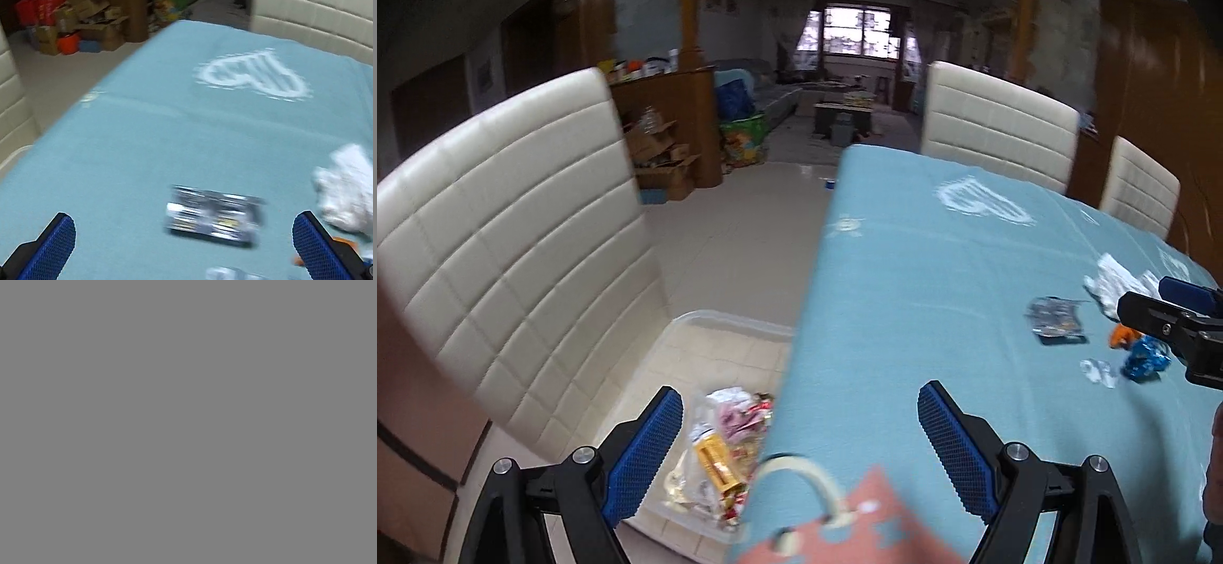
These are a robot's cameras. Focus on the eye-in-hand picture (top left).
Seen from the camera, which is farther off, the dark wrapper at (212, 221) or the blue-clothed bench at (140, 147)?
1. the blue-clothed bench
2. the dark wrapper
1.
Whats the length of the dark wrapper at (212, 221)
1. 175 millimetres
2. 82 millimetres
2.
